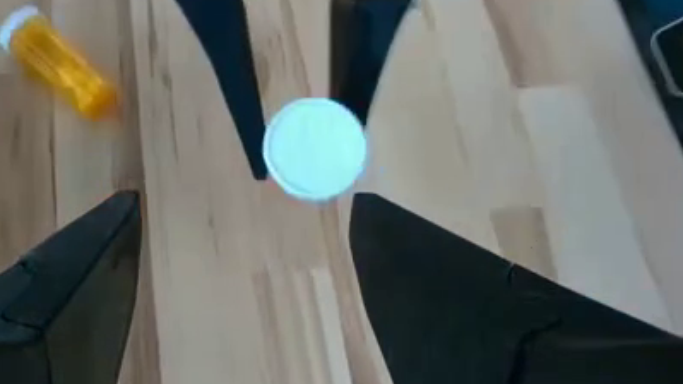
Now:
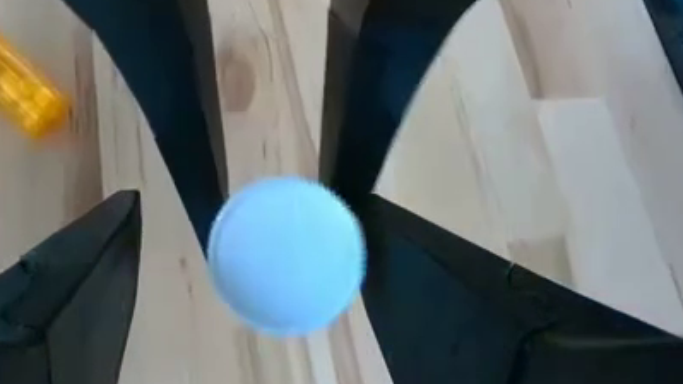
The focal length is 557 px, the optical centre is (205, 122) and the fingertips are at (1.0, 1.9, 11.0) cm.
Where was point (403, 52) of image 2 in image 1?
[381, 14]
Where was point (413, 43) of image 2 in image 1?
[387, 6]
